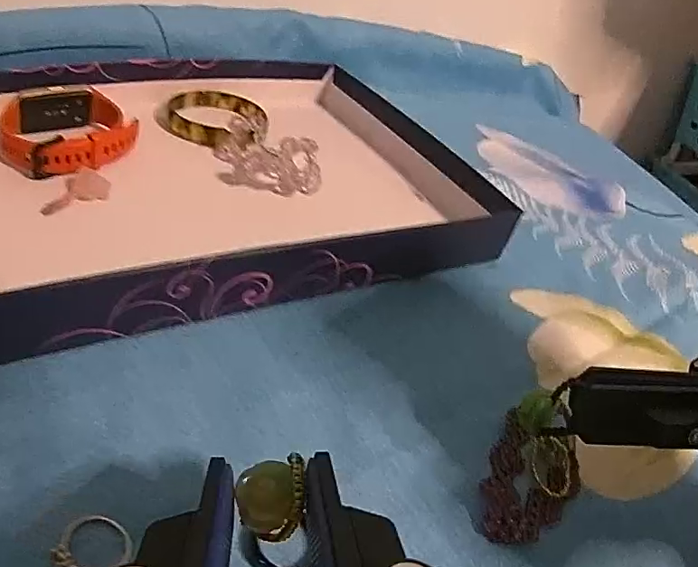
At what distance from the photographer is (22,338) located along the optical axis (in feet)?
0.491

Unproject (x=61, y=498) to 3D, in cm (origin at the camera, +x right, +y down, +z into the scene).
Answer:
(-7.7, 5.8, 12.7)

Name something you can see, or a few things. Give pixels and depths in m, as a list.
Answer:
- round green pendant (266,501): 0.119 m

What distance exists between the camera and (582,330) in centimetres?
26.6

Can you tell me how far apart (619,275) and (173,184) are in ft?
0.904

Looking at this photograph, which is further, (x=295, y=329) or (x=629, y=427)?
(x=295, y=329)

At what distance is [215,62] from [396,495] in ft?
0.908

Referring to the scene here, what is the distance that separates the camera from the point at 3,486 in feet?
0.403

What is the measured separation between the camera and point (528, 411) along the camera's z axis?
16.8 cm

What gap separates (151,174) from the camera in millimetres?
255

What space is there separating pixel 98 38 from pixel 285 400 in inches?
11.67

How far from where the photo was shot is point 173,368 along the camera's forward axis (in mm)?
175

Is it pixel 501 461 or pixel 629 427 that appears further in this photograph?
pixel 501 461

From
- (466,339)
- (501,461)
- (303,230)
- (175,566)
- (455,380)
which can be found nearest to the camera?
(175,566)

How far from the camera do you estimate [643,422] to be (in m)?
0.145

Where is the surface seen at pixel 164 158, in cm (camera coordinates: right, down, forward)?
(-9.3, -6.5, 26.9)

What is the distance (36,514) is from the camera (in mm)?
121

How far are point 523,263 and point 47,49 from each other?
32.9 cm
